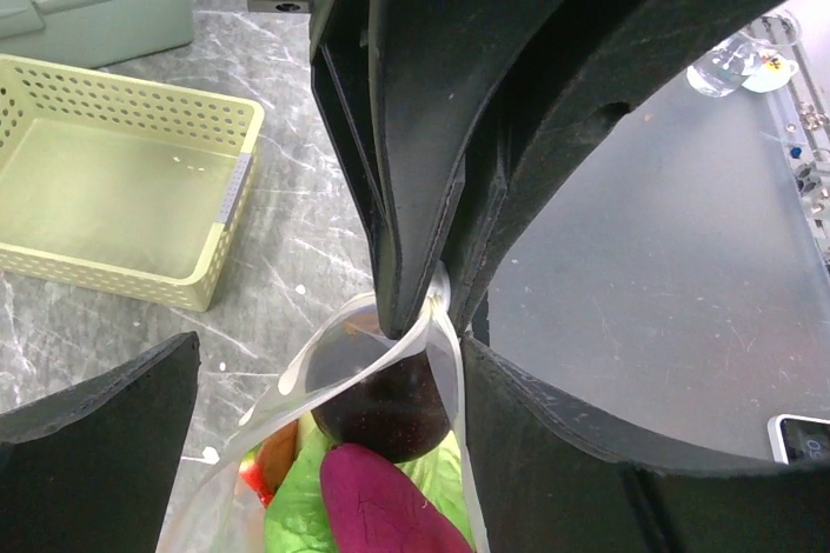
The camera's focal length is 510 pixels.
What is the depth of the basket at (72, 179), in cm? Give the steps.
True size ≈ 21.7 cm
Edges: (44, 278), (88, 70)
Apparent size = √((88 − 44)² + (278 − 70)²) = 213 px
Distance = focal length × true size / apparent size = 510 × 21.7 / 213 = 52.0 cm
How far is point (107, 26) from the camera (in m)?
0.572
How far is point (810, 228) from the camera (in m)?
0.593
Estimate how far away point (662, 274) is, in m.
0.549
